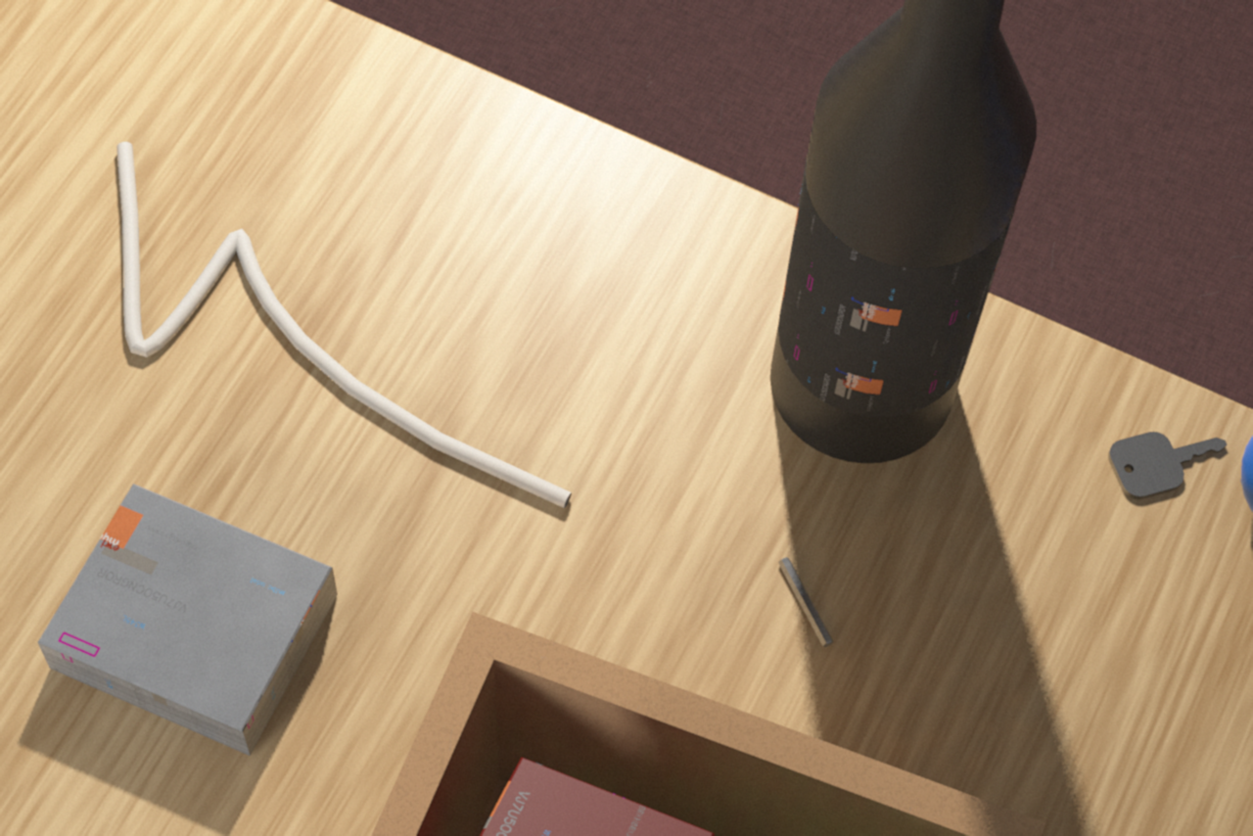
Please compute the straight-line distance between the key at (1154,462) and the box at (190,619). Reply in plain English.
Straight-line distance, the key at (1154,462) to the box at (190,619): 38.7 centimetres.
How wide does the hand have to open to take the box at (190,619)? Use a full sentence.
To grasp the box at (190,619), the gripper must open about 9.0 centimetres.
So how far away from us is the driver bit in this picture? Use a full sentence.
Relative to the camera, the driver bit sits at a depth of 94.0 centimetres.
